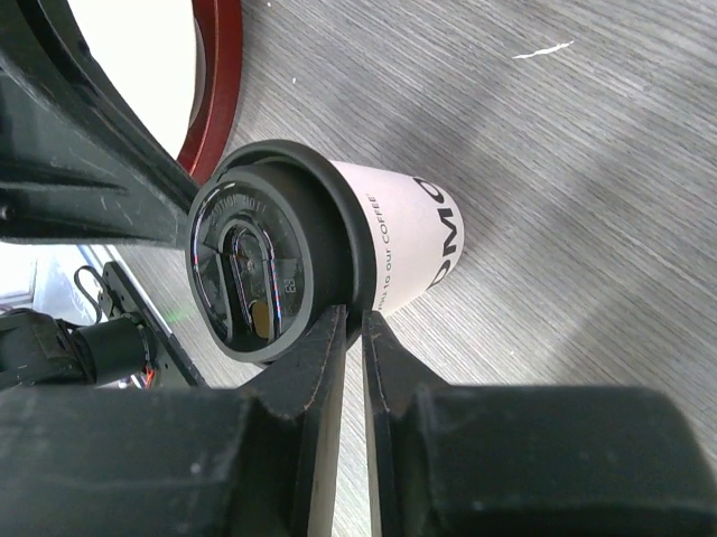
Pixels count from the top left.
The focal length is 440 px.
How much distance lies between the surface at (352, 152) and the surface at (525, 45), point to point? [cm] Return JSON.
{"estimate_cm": 11.3}
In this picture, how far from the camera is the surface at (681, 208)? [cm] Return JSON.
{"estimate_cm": 17.5}
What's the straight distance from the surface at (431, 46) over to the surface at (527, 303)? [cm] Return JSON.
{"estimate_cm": 14.2}
